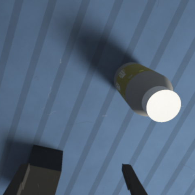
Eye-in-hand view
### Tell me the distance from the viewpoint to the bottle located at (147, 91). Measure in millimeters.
Its depth is about 194 millimeters.

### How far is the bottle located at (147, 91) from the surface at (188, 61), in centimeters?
Approximately 12.9 centimeters.

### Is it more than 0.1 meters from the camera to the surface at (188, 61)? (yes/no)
yes

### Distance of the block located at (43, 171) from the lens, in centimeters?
I'd say 26.0 centimeters.

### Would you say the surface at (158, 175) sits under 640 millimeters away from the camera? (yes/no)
yes

